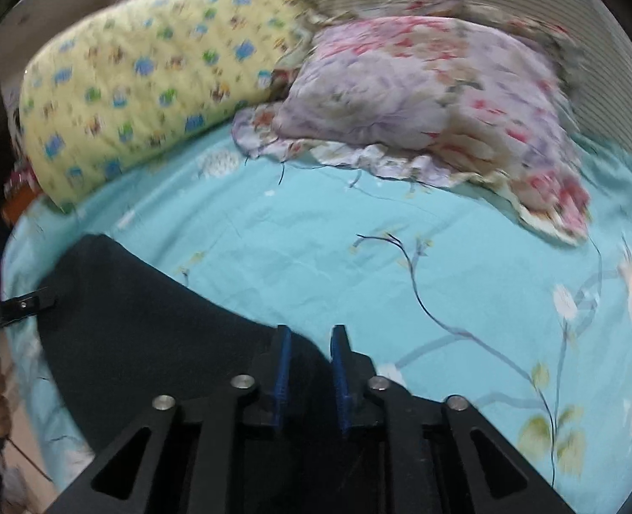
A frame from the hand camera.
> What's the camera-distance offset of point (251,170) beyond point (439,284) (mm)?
approx. 123 mm
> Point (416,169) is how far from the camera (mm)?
approx. 245 mm
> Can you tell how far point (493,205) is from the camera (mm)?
approx. 210 mm
